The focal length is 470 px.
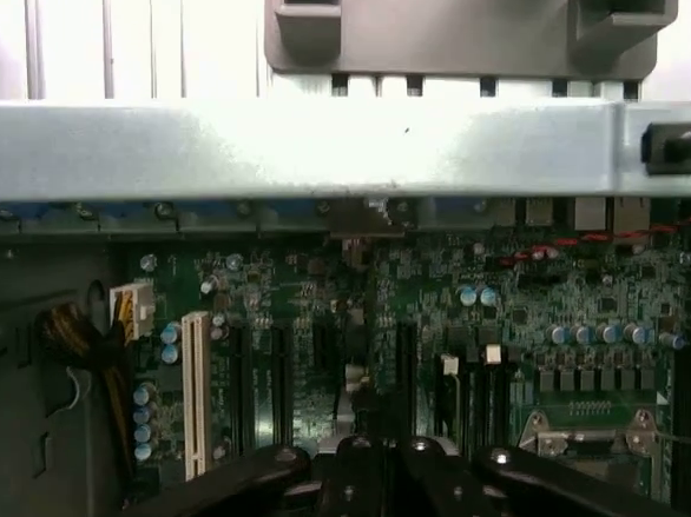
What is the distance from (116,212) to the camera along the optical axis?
4.49 inches

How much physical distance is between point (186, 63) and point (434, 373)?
8.01 inches

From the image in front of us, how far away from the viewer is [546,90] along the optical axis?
9.72 inches

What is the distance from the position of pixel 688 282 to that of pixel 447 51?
0.172 meters

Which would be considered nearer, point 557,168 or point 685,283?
point 557,168

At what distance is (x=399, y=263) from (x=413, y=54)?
0.109m

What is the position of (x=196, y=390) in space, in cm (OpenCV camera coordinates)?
(-7.0, 6.2, 21.9)

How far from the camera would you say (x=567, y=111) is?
7.9 centimetres

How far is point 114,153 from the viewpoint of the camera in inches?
3.02

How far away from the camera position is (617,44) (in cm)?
22.6

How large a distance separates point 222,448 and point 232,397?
0.024 metres

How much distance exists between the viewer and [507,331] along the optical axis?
232 mm

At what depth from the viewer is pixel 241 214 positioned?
0.119 metres

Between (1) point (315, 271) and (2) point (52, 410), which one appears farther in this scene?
(1) point (315, 271)

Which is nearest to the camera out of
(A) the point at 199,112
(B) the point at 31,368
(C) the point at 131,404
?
(A) the point at 199,112

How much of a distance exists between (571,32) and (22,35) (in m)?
0.282

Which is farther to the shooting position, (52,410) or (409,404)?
(409,404)

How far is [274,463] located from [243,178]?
0.191 feet

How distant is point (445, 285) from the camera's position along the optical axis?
0.757 feet

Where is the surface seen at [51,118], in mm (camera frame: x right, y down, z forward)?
(-48, -23, 75)

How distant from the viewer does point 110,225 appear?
4.68 inches

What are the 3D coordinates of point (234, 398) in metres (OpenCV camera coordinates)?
(-0.055, 0.069, 0.228)

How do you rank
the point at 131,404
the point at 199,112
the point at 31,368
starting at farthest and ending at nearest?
the point at 131,404
the point at 31,368
the point at 199,112
